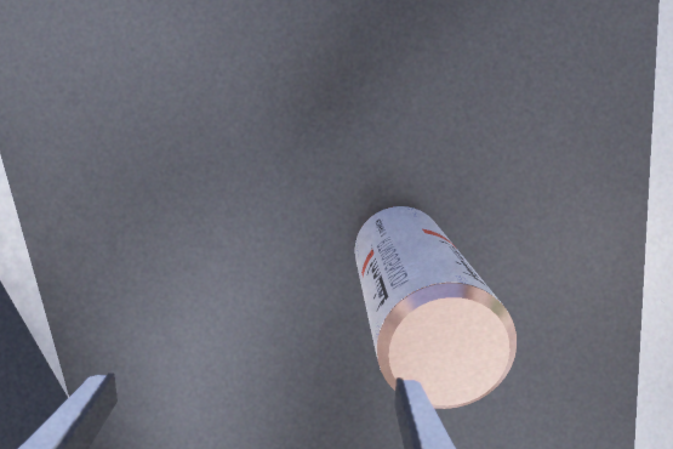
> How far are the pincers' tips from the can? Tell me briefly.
121 millimetres.
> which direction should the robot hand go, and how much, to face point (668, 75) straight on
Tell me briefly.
205 millimetres right and 48 millimetres up, roughly.
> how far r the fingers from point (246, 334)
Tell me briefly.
My estimate: 264 millimetres.
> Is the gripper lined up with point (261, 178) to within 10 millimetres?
No.
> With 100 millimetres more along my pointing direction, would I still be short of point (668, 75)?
Yes.
